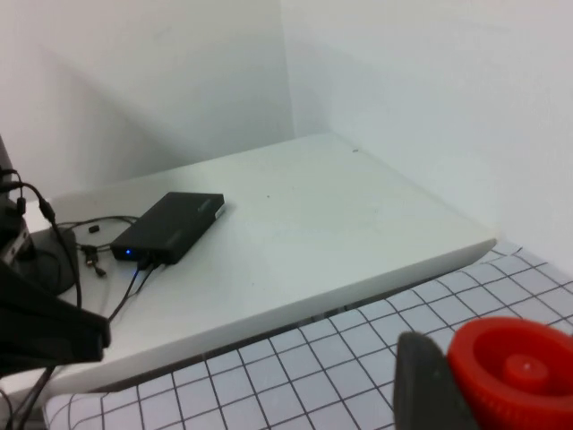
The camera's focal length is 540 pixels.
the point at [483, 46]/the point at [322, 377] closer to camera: point at [322, 377]
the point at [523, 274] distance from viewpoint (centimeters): 66.0
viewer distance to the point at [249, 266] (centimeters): 76.4
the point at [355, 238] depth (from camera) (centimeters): 79.4
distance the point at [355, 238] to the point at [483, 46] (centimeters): 30.4
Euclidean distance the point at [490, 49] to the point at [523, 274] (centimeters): 27.4
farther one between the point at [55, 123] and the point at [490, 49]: point at [55, 123]
